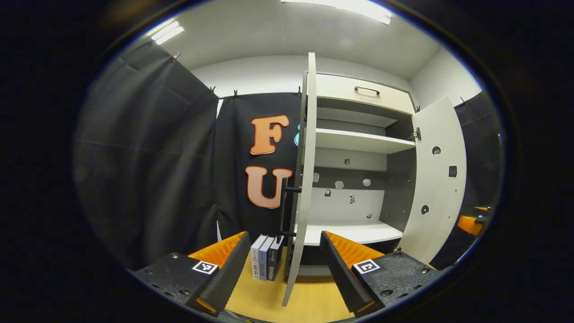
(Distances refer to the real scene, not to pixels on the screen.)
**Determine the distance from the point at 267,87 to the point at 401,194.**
53.1 in

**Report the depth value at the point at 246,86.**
45.0 in

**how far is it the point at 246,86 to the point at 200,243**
62.6 in

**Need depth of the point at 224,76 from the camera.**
46.9 in

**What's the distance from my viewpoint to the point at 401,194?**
21.2 in

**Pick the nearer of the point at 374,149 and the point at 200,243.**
the point at 374,149

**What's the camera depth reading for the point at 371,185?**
28.8 in

